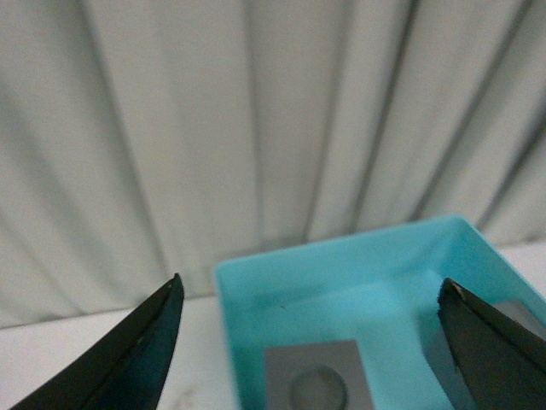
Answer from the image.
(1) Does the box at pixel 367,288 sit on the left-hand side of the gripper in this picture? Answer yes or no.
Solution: No
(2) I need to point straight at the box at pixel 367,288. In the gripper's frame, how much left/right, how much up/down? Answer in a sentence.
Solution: You'd move 12 cm to the right and 26 cm down.
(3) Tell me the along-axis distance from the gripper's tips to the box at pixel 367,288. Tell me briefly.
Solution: Looks like 27 cm.
